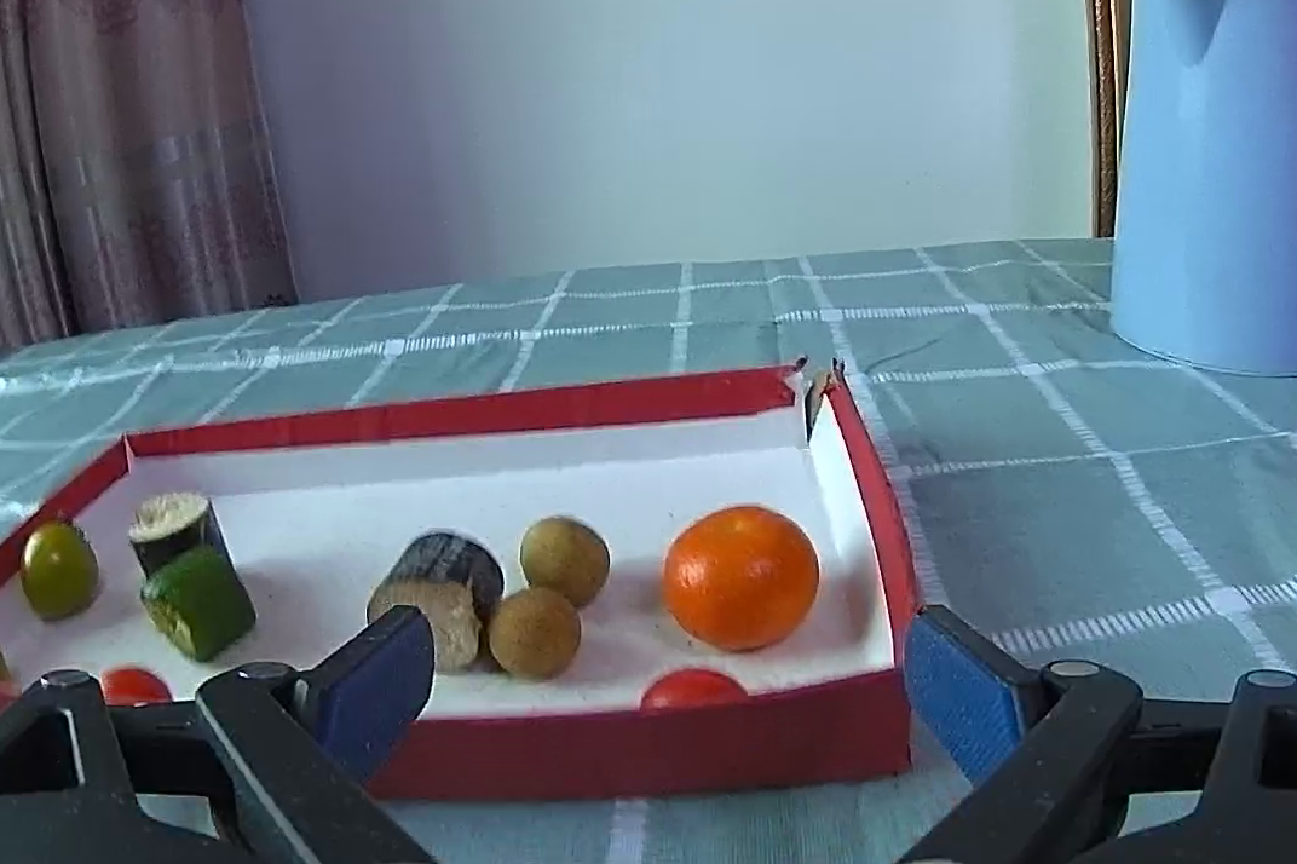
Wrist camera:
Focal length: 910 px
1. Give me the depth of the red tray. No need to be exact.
20 cm.
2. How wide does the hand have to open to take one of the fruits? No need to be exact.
4 cm.
